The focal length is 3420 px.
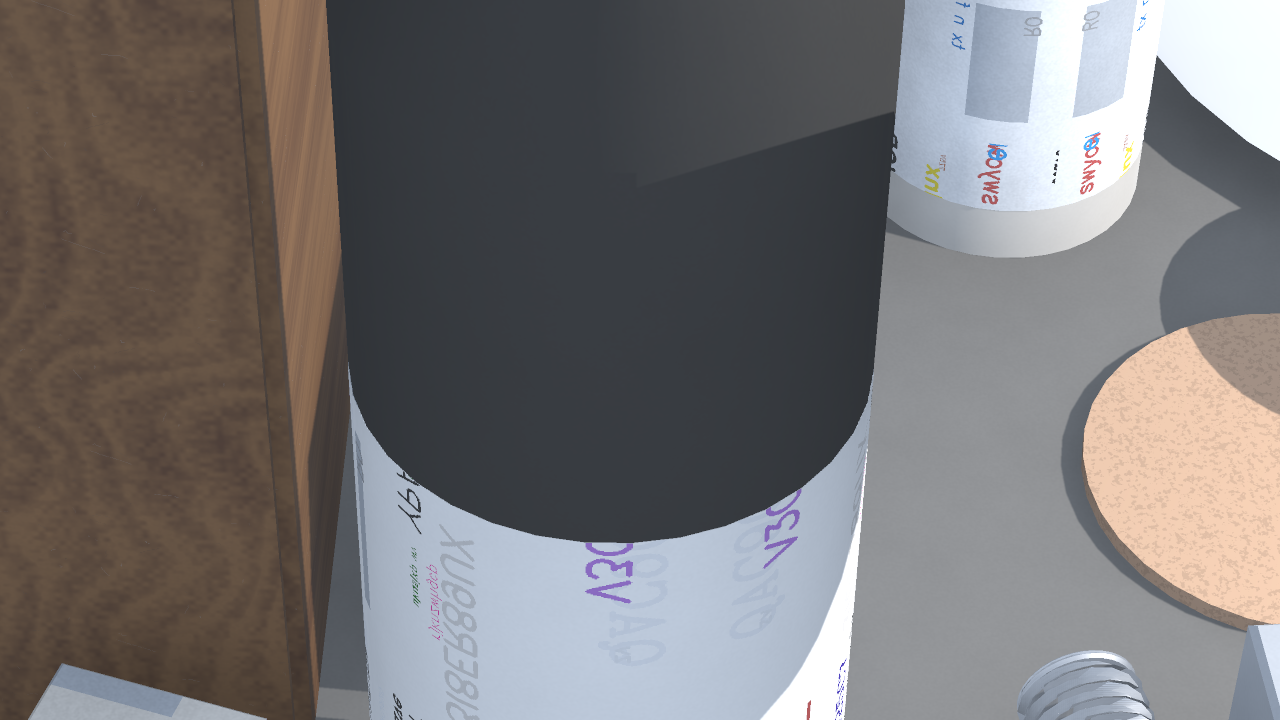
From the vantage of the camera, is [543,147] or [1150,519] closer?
[543,147]

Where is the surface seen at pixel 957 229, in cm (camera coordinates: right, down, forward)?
(7.6, -3.1, 82.0)

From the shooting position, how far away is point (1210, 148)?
0.854 m

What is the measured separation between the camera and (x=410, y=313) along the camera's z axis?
52.5 cm

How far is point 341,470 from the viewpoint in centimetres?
76.4

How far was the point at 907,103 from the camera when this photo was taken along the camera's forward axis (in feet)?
2.642

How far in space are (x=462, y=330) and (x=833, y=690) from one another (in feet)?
0.406

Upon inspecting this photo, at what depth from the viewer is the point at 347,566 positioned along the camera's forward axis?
0.748 metres

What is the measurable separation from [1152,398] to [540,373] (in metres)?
0.297

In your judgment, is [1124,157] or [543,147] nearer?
[543,147]

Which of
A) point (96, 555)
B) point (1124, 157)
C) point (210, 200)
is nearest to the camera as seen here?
point (210, 200)

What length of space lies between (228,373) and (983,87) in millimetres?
227

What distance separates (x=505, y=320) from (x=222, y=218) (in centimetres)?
11.2

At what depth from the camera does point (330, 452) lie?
0.737 m

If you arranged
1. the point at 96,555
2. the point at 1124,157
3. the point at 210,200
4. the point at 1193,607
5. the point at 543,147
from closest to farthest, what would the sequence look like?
the point at 543,147, the point at 210,200, the point at 96,555, the point at 1193,607, the point at 1124,157

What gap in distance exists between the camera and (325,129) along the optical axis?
27.91 inches

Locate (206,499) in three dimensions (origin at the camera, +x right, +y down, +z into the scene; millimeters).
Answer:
(-84, 27, 660)

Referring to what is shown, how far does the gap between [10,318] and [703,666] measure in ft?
0.496

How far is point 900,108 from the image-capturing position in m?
0.808

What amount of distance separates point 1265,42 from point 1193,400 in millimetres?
128

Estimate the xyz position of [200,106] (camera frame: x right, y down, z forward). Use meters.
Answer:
(-0.076, -0.044, 0.591)

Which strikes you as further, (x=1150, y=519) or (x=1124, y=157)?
(x=1124, y=157)

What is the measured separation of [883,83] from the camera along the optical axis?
511 mm
